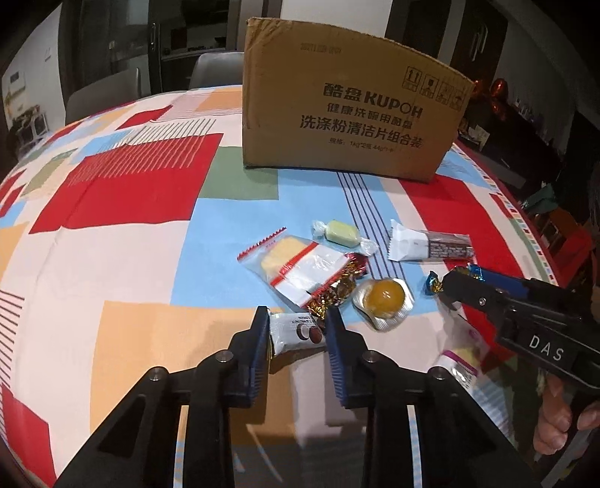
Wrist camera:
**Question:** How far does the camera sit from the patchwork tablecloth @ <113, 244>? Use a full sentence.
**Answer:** The image puts the patchwork tablecloth @ <113, 244> at a depth of 14.5 centimeters.

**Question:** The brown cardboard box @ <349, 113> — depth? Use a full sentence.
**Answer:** The camera is separated from the brown cardboard box @ <349, 113> by 17.8 centimeters.

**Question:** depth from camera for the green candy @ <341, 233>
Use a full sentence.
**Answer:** Measured from the camera, the green candy @ <341, 233> is 16.7 centimeters away.

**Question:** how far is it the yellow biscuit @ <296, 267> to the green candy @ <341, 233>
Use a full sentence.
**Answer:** Between the yellow biscuit @ <296, 267> and the green candy @ <341, 233>, the distance is 4.9 centimeters.

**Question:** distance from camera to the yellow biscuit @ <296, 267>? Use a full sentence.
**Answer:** The yellow biscuit @ <296, 267> lies at roughly 13.9 centimeters from the camera.

